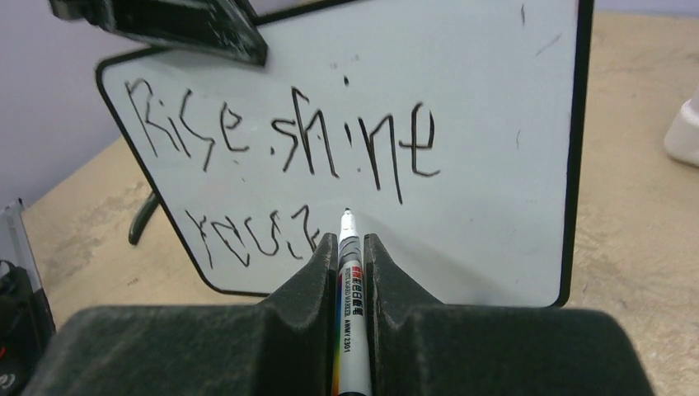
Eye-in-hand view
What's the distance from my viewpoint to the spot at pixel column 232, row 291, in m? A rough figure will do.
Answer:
Roughly 0.31 metres
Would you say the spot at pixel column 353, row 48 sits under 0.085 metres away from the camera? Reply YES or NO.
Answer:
NO
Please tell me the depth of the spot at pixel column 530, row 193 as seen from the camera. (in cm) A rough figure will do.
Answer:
Roughly 19 centimetres
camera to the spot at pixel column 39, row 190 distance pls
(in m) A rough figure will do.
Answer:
Roughly 0.62 metres
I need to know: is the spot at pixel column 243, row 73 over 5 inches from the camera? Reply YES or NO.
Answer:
YES
